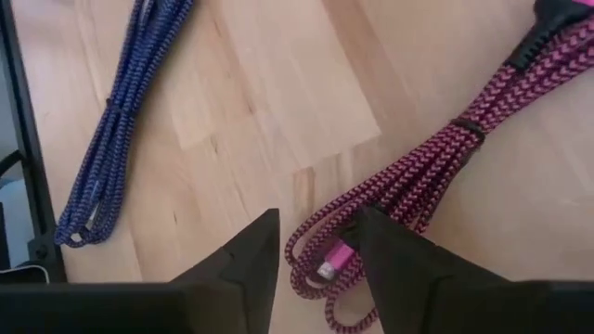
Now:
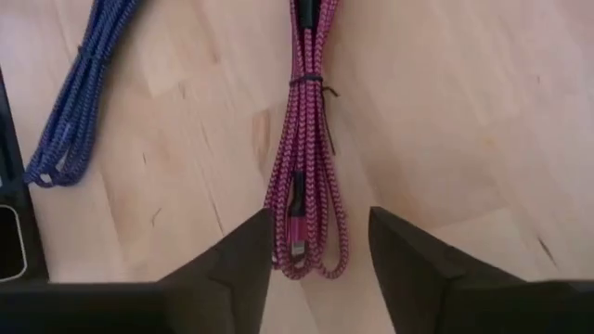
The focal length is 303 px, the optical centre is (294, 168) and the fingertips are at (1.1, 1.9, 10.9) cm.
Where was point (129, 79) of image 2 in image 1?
[157, 130]
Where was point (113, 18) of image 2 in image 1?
[142, 68]
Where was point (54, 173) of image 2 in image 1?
[84, 232]
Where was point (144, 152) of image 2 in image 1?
[174, 210]
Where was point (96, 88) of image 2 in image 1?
[124, 142]
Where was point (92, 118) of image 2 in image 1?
[120, 173]
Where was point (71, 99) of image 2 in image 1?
[100, 156]
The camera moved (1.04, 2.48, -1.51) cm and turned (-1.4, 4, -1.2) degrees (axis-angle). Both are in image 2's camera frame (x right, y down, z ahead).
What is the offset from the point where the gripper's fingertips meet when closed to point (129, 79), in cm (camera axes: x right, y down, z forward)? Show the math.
In image 1: (157, 130)
Lens distortion: small
Without the rotation = (157, 130) rotated by (1.4, -4, 1.2) degrees = (131, 118)
Parallax in y = 118 - 79 = 39 px
Pixels from centre = 118 - 168 = -50 px
Depth = (focal length × move down - pixels from centre × move ahead) / parallax = (303 × 2.48 - (-50) × (-1.51)) / 39 = (751.44 - 75.5) / 39 = 675.94 / 39 = 17.3 cm
Right of the camera = (x - centre x) × depth / focal length = (129 - 294) × 17.3 / 303 = -9.4 cm
Down from the camera = (y - centre y) × depth / focal length = (79 - 168) × 17.3 / 303 = -5.1 cm
Offset = (right, down, depth) - fingertips = (-9.4, -5.1, 17.3) - (1.1, 1.9, 10.9) = (-10.5, -7.0, 6.4) cm
Between the fingers? no
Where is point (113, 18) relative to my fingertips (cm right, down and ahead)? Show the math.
In image 1: (142, 68)
Lens distortion: small
Without the rotation = (142, 68) rotated by (1.4, -4, 1.2) degrees = (115, 52)
Parallax in y = 52 - 18 = 34 px
Pixels from centre = 52 - 168 = -116 px
Depth = (focal length × move down - pixels from centre × move ahead) / parallax = (303 × 2.48 - (-116) × (-1.51)) / 34 = (751.44 - 175.16) / 34 = 576.28 / 34 = 16.9 cm
Right of the camera ≈ -10.2 cm
Down from the camera ≈ -8.5 cm
Offset = (right, down, depth) - fingertips = (-10.2, -8.5, 16.9) - (1.1, 1.9, 10.9) = (-11.3, -10.4, 6.0) cm
Between the fingers? no
